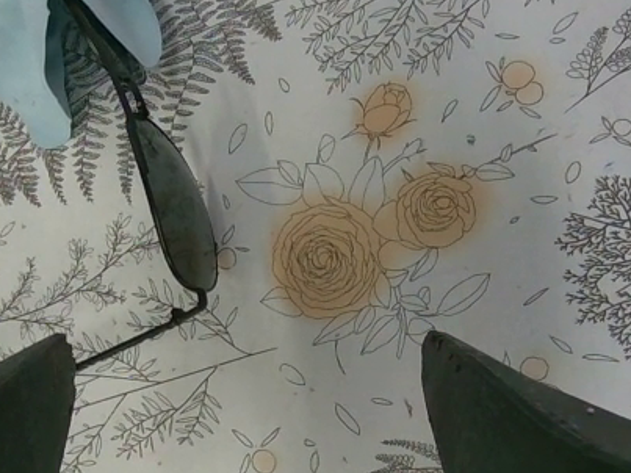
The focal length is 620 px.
1. How far is pixel (431, 165) from where the picture was taken, in centimetres? Digits only.
21.9
2. Pixel (21, 254) vs pixel (468, 162), which is nearer the lens?
pixel (468, 162)
3. i need the depth for pixel (517, 177)
Answer in centimetres. Digits only.
21.3
4. What distance separates pixel (598, 97) from the camera, in centimetres? Digits only.
21.0
5. Give me the range from the camera to pixel (509, 71). Answer in centimetres. Digits only.
21.7
6. Can you tell how far pixel (230, 404) is from the camera, in centimetres? Digits only.
22.3
